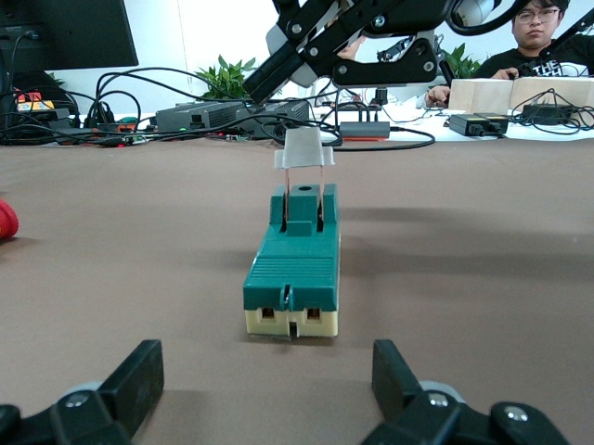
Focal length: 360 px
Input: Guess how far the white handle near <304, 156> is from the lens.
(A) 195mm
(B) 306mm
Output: (A) 195mm
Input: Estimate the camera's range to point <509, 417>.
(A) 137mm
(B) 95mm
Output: (B) 95mm
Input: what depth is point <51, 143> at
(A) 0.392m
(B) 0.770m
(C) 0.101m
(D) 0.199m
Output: (B) 0.770m
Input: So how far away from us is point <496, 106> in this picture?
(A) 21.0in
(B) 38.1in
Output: (B) 38.1in
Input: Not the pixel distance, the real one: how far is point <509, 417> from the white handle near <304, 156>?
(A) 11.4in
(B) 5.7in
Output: (B) 5.7in
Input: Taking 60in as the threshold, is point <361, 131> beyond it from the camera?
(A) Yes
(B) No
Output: (B) No
